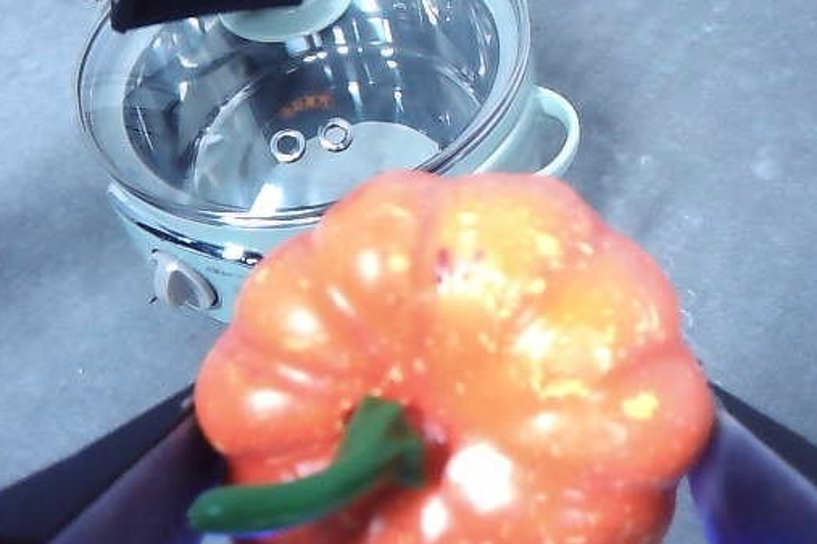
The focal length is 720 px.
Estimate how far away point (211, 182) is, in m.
0.464
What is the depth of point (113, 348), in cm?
45.4
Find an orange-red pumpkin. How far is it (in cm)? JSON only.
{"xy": [460, 401], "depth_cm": 9.8}
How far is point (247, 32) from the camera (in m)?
0.353
